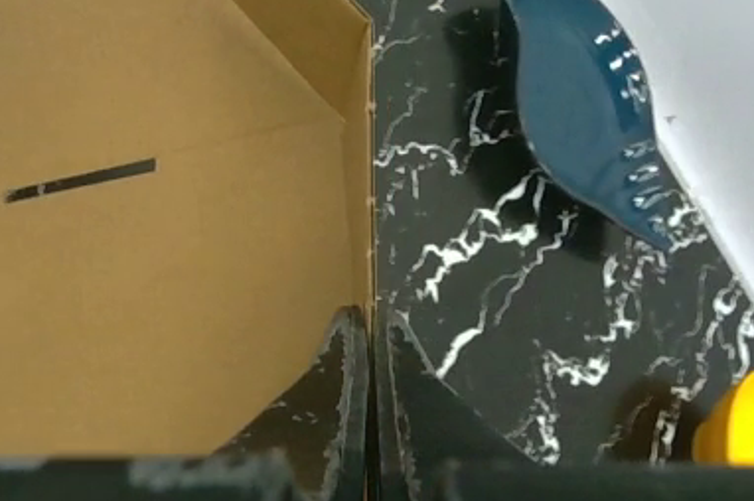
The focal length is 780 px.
In image coordinates, the gripper lies on the following side of the box at x=75, y=4: right.
Horizontal move in the image needed to bring the box at x=75, y=4 to the blue dish at x=583, y=97: right.
In distance from the camera, the blue dish at x=583, y=97 compared with the box at x=75, y=4 is farther.
